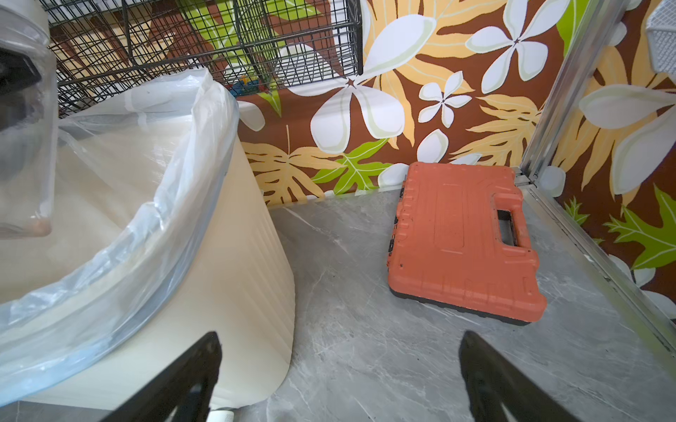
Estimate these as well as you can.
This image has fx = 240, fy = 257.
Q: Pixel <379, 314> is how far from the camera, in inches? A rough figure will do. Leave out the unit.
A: 14
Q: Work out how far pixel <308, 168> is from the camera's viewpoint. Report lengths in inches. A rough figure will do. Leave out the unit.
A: 21
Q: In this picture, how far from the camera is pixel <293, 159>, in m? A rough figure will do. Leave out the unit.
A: 0.52
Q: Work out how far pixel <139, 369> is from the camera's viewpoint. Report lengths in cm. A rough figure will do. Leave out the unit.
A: 15
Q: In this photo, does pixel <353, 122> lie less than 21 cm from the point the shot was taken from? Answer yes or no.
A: no
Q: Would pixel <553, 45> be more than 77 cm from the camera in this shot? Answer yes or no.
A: no
